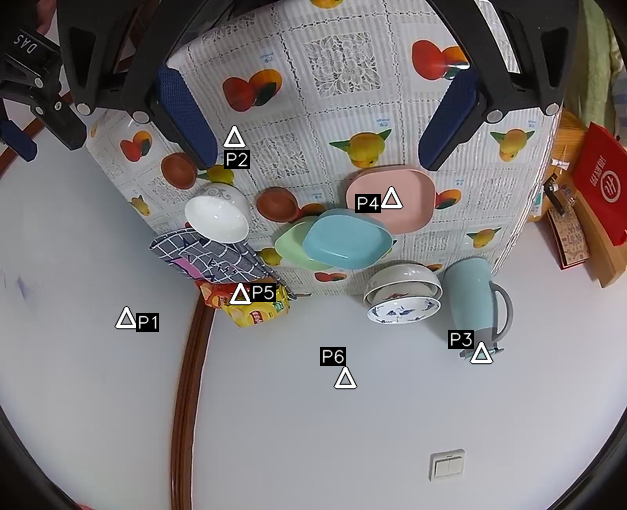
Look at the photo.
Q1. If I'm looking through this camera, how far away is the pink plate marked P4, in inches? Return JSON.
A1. {"result_in": 15.0}

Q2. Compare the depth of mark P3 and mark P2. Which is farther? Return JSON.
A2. {"result": "mark P3"}

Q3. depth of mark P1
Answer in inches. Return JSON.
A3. {"result_in": 19.4}

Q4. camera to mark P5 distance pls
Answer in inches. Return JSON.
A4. {"result_in": 25.6}

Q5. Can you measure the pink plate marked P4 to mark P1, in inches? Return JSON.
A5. {"result_in": 28.7}

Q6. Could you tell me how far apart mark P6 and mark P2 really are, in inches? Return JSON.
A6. {"result_in": 24.2}

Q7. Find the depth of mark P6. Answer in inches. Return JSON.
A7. {"result_in": 22.4}

